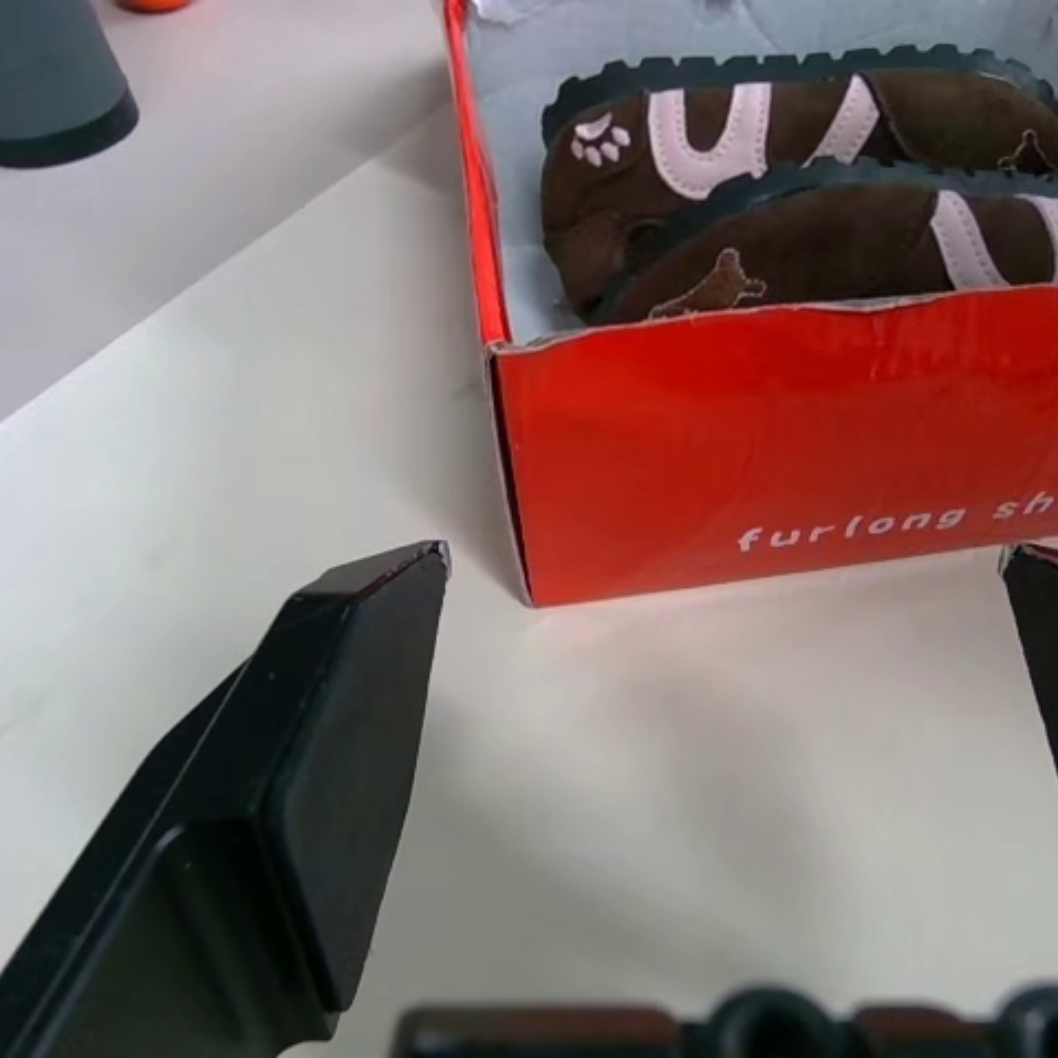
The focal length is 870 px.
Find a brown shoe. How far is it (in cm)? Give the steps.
Location: (644, 137)
Edges: (543, 205), (1021, 64)
Apparent size = √((1021 − 543)² + (205 − 64)²) = 498 px
Real size ≈ 13.2 cm
Depth = focal length × real size / apparent size = 870 × 13.2 / 498 = 23.1 cm
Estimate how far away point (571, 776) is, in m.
0.16
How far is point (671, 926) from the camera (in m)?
0.14
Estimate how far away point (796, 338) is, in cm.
14.4
